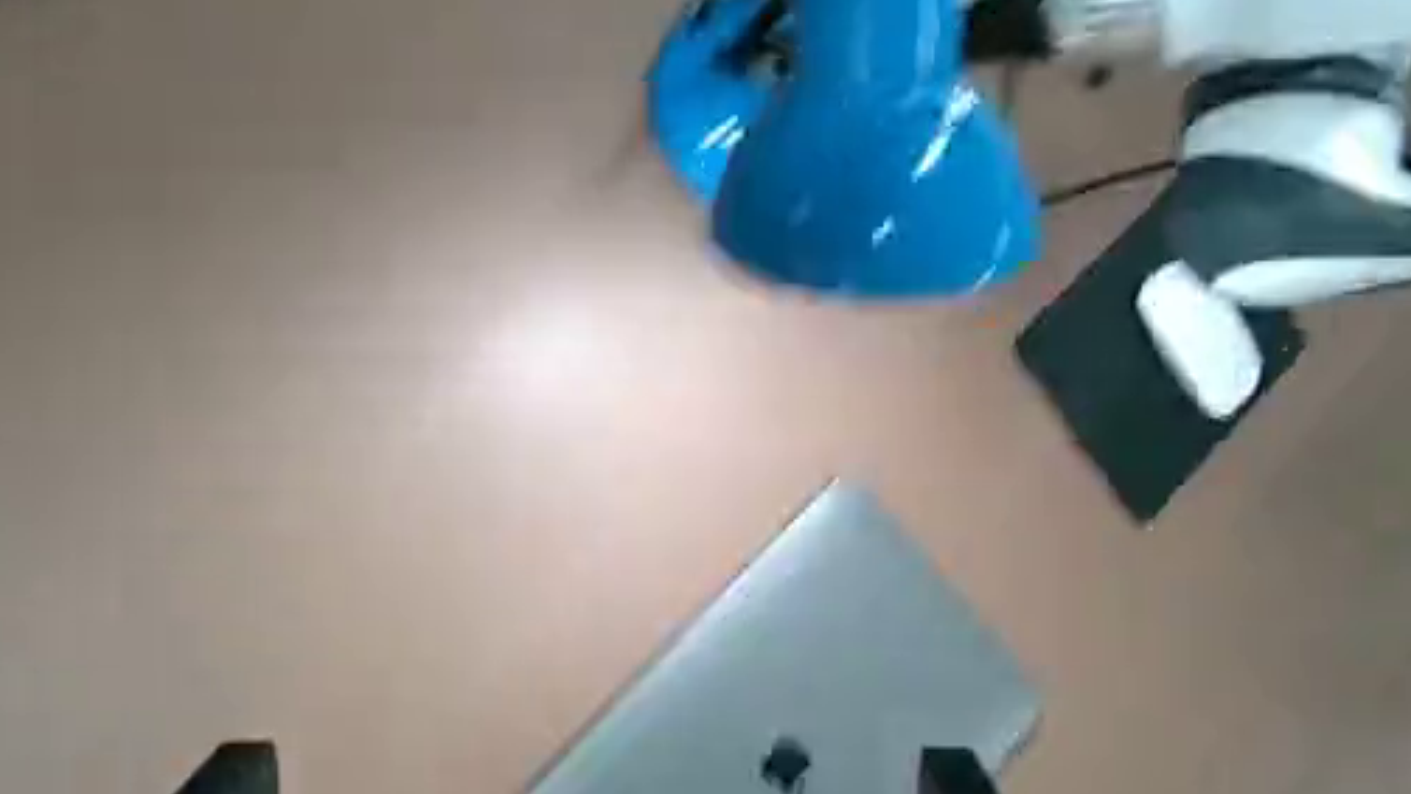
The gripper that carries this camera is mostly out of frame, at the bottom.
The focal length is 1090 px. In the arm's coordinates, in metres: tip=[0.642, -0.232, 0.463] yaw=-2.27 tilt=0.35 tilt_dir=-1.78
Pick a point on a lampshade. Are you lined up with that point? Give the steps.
Lampshade: at (876, 102)
Where the gripper would land: (402, 535)
Error right in the picture ~ 0.126 m
Error up in the picture ~ 0.156 m
Picture right, in the arm's axes = (cos(yaw), sin(yaw)) = (cos(-2.27), sin(-2.27)) = (-0.644, -0.765)
Picture up, in the arm's axes = (-sin(yaw), cos(yaw)) = (0.765, -0.644)
Move = error right * picture right + error up * picture up = 0.126 * (-0.644, -0.765) + 0.156 * (0.765, -0.644) = (0.038, -0.197) m
Goal = tip + move = (0.642, -0.232) + (0.038, -0.197) = (0.680, -0.429) m
Length of the move = sqrt(0.038**2 + (-0.197)**2) = 0.201 m
Lined up (within 0.02 m)? 0.201 >= 0.02, so no
